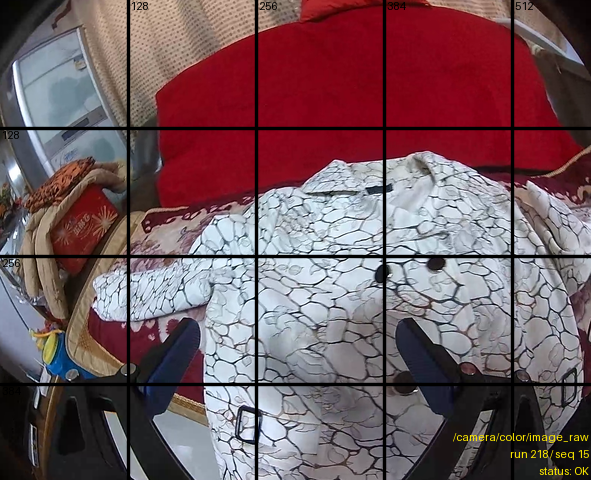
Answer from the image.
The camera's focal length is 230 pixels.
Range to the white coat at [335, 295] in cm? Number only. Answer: 24.1
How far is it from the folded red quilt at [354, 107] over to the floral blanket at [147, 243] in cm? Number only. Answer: 62.8
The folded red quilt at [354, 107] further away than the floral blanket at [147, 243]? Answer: Nope.
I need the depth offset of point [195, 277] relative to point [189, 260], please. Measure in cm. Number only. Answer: -6.4
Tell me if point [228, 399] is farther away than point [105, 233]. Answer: Nope.
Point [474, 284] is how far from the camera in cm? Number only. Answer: 17.3
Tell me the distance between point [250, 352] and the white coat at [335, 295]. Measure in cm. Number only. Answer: 10.8
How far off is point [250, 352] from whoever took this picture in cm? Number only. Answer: 20.9
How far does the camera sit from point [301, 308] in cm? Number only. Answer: 23.4
